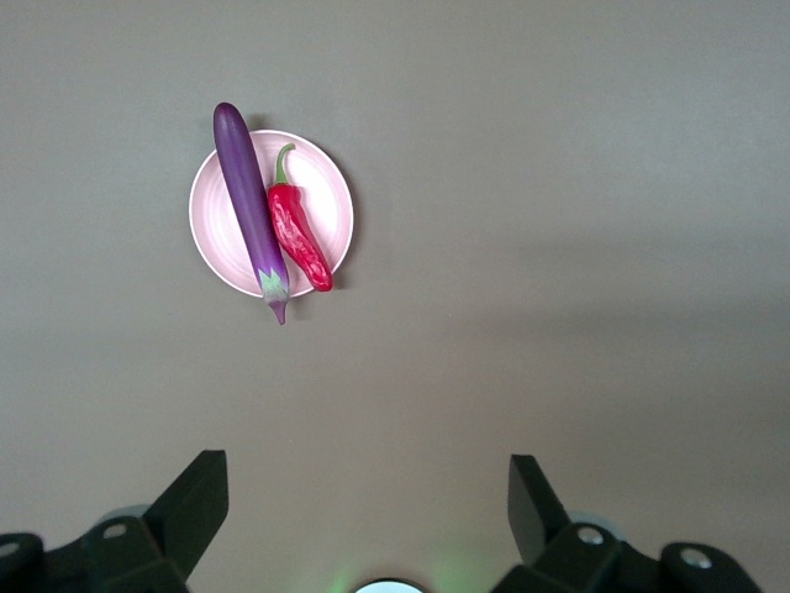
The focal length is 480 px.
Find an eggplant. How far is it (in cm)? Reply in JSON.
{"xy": [240, 167], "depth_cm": 51.9}
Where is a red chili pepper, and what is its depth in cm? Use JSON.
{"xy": [291, 227], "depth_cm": 54.2}
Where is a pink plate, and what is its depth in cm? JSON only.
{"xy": [311, 169], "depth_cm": 56.7}
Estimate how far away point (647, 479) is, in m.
0.65
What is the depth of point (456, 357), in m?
0.62
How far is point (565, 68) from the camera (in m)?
0.54
